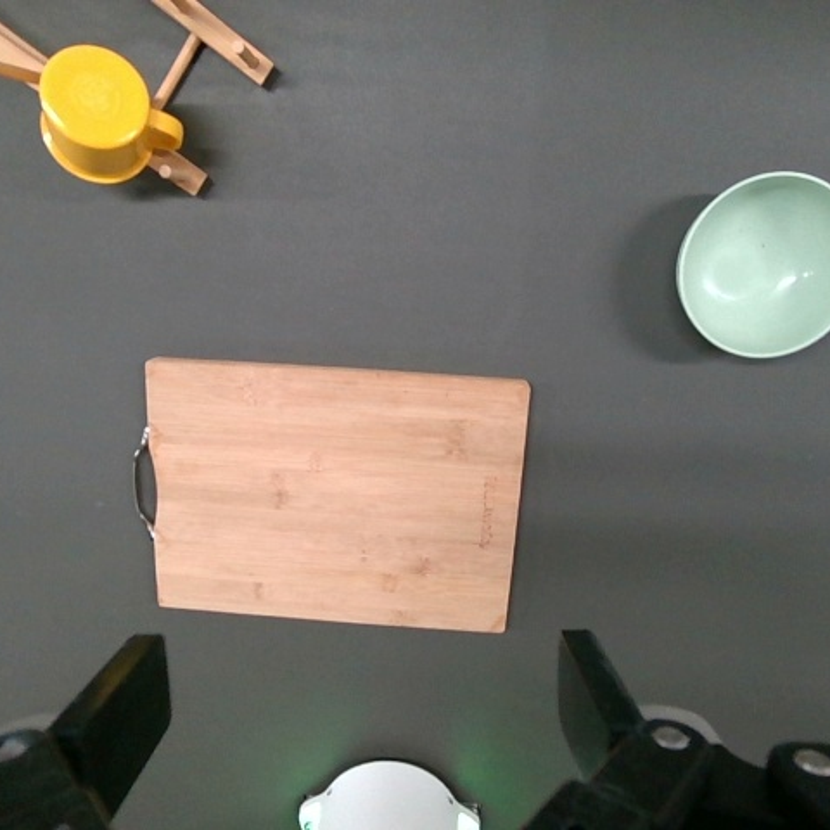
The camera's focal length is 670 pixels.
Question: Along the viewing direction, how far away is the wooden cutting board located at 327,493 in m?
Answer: 0.597 m

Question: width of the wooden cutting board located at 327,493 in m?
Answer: 0.326 m

